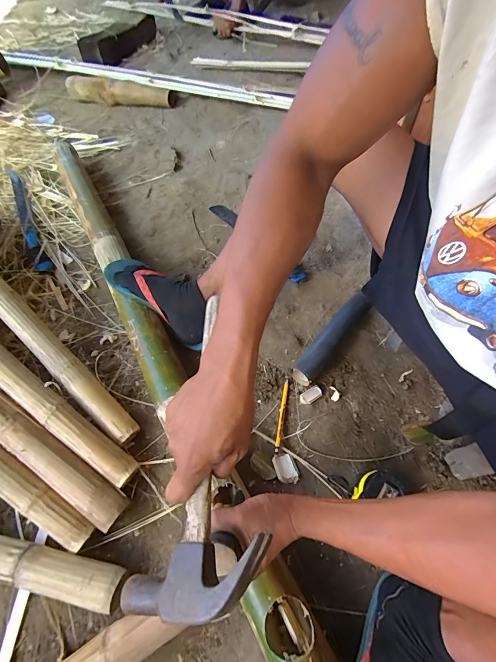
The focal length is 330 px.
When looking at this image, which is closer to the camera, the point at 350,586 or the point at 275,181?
the point at 275,181

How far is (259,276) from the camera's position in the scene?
310 mm

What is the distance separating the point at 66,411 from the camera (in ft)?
1.76

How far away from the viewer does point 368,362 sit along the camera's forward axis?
65.1 centimetres

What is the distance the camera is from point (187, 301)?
627 millimetres

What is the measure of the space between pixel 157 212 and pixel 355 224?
0.54 meters

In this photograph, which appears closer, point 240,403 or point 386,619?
point 240,403

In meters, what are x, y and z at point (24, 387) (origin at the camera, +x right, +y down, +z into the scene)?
(-0.371, 0.094, 0.541)

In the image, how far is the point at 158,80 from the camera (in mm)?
1274

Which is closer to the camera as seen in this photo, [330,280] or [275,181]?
[275,181]

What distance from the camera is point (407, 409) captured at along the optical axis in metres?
0.60

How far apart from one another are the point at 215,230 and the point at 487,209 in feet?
2.37

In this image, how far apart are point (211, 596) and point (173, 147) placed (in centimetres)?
120.4

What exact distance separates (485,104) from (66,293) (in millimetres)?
840

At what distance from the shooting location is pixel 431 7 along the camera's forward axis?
0.19 metres

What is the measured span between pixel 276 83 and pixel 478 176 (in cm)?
134.2

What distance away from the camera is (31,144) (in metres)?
1.07

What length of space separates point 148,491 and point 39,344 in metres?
0.32

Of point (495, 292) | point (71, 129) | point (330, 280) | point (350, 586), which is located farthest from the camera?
point (71, 129)

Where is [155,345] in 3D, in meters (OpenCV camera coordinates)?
(-0.170, 0.026, 0.598)

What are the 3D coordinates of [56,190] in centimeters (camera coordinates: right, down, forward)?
(-56.5, -41.3, 95.8)

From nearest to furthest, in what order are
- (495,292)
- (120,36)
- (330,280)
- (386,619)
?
(495,292), (386,619), (330,280), (120,36)

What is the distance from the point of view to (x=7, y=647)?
0.47m
